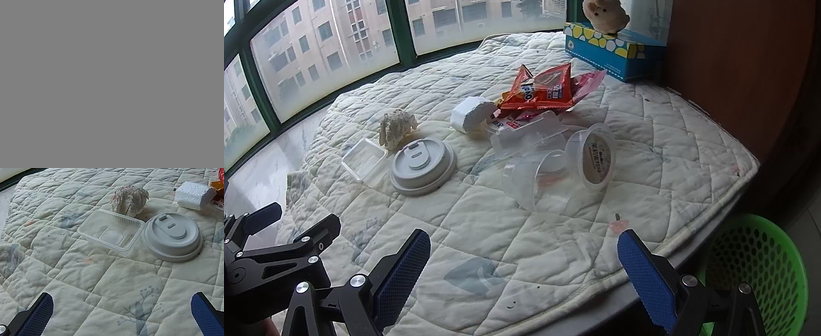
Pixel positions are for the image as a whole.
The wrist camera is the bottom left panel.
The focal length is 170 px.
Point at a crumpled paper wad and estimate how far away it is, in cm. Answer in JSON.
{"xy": [129, 198], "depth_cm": 25.6}
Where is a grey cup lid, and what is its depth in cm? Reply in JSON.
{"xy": [172, 237], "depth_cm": 22.4}
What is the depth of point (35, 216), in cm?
32.2
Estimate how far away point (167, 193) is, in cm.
32.7
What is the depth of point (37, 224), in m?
0.301
